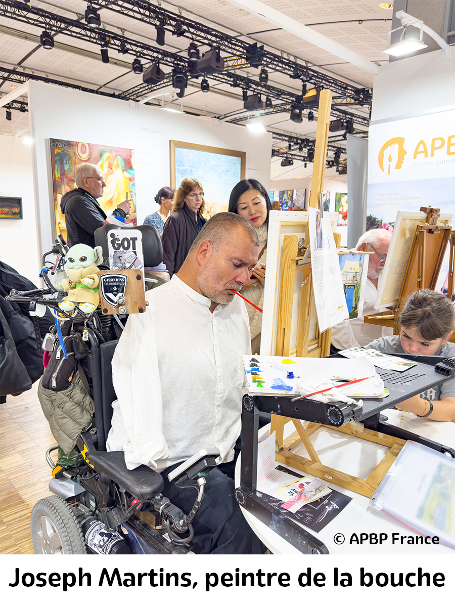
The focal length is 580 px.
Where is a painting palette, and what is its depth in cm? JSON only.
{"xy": [309, 373], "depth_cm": 138.2}
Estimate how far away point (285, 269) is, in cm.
149.3
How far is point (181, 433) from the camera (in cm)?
163.4
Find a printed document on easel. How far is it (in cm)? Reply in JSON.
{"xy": [326, 272], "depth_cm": 162.4}
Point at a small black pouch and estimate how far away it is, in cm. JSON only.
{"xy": [63, 364], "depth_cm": 152.7}
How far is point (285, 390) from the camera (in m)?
1.28
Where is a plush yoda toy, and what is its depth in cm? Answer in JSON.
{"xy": [81, 278], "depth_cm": 146.4}
